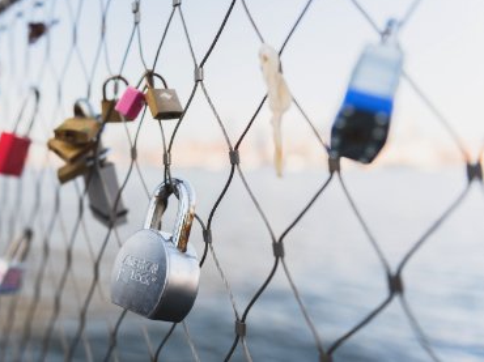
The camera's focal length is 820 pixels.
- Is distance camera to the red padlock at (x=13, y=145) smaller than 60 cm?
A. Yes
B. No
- B
